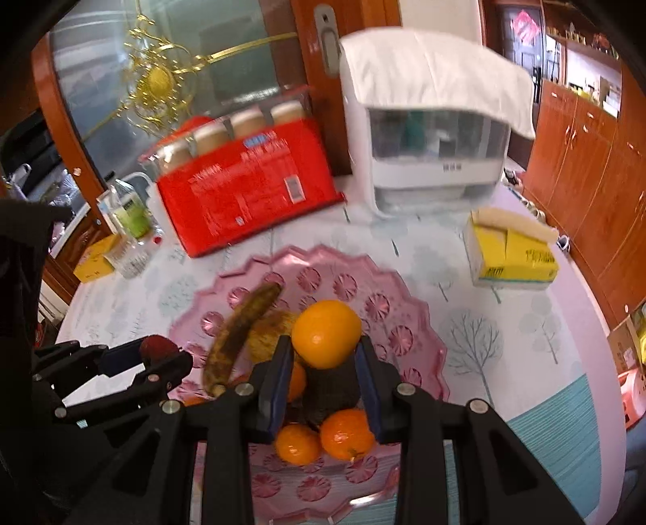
Operator: Compare the red package at pixel <270, 177> with the yellow tissue box at pixel <503, 257>: which one is closer to the camera? Answer in a sentence.
Robot: The yellow tissue box is the nearer one.
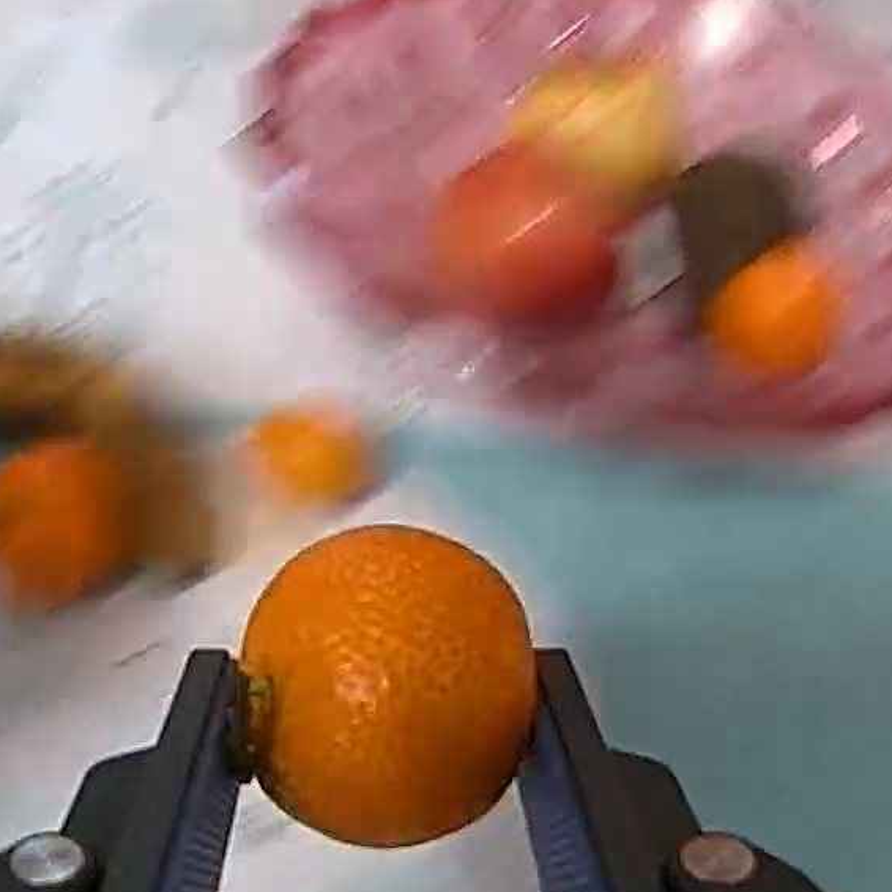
Operator: Compare the pink bowl at pixel <386, 90> with the small orange at pixel <386, 651>: which one is closer to the camera? Answer in a sentence.
Robot: The small orange is the nearer one.
